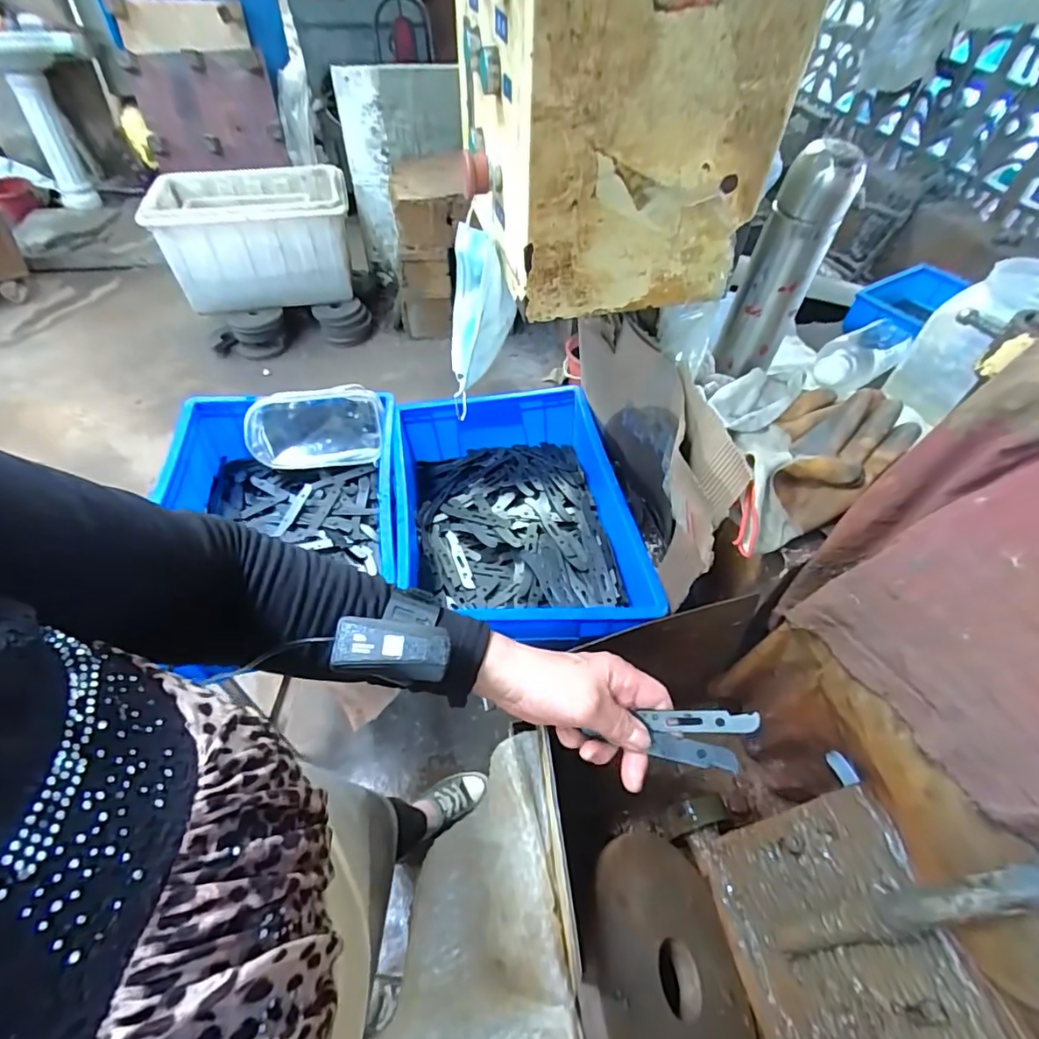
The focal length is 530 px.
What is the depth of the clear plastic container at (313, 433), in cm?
82.6
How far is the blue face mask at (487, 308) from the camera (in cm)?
57.2
